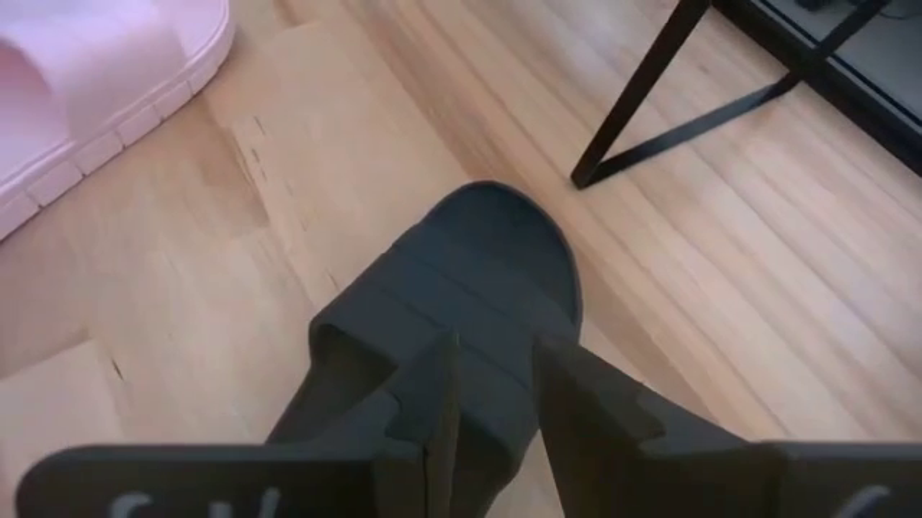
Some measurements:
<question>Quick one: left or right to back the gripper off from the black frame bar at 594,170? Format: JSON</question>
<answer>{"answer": "left"}</answer>
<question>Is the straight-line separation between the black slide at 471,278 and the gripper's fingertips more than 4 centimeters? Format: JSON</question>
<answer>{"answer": true}</answer>
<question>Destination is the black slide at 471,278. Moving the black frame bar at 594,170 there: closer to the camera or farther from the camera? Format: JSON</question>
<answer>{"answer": "closer"}</answer>
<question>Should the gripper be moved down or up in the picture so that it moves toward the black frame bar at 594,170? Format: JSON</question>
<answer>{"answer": "up"}</answer>
